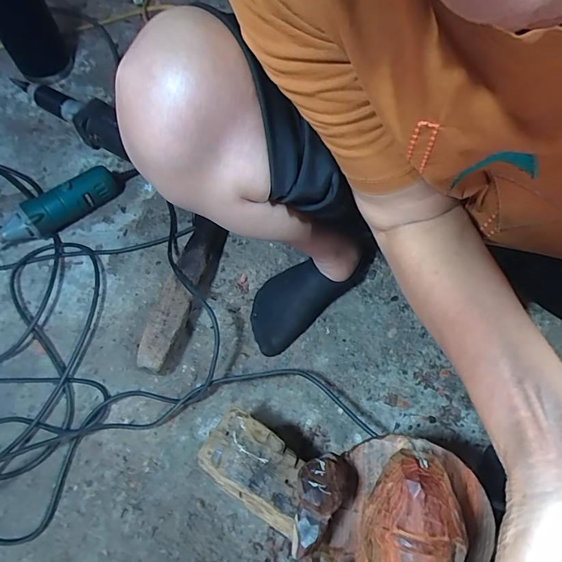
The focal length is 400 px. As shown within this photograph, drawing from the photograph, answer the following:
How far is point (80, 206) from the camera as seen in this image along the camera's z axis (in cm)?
62.4

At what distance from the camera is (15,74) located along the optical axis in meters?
0.72

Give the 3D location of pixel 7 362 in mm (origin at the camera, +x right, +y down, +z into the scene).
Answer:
(-394, 117, 560)

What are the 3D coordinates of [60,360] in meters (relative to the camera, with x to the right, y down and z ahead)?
(-0.319, 0.114, 0.564)

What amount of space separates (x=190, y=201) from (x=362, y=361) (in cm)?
38.0

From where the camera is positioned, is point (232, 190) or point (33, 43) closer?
point (232, 190)

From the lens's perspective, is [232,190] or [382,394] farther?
[382,394]

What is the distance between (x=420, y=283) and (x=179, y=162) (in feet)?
0.62

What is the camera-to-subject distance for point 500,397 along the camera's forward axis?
0.758 ft

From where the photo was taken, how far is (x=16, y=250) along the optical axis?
2.050 feet

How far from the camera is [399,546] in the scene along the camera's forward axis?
0.28 meters

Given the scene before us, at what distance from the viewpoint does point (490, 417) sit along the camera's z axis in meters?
0.23

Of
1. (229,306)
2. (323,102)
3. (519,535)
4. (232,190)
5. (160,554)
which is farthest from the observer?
(229,306)

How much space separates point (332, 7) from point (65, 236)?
0.58m

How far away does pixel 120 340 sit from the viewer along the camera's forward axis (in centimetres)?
57.6

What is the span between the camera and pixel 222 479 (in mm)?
409

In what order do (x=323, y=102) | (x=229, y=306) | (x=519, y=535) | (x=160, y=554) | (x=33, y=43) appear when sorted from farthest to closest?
(x=33, y=43)
(x=229, y=306)
(x=160, y=554)
(x=323, y=102)
(x=519, y=535)

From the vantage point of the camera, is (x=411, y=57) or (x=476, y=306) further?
(x=476, y=306)

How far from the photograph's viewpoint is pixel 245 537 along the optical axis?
48.2cm

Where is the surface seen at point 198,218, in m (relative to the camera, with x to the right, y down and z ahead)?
(-0.129, -0.097, 0.622)

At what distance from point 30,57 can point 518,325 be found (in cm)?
86.8

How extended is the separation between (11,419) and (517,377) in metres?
0.60

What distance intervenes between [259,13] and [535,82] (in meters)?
0.14
